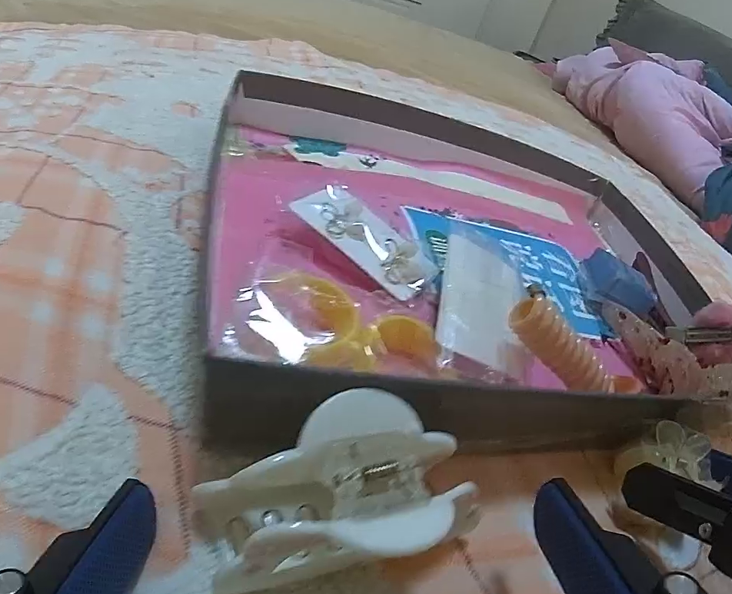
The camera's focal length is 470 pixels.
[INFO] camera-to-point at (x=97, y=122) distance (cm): 23.3
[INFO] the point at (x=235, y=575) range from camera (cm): 8.6
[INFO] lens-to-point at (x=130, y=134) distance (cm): 23.2
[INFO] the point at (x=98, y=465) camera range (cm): 10.4
